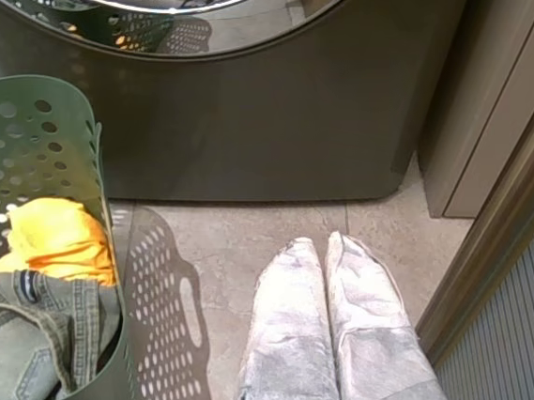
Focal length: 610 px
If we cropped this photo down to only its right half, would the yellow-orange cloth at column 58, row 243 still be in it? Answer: no
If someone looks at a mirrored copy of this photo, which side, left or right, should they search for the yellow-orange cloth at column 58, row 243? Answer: right
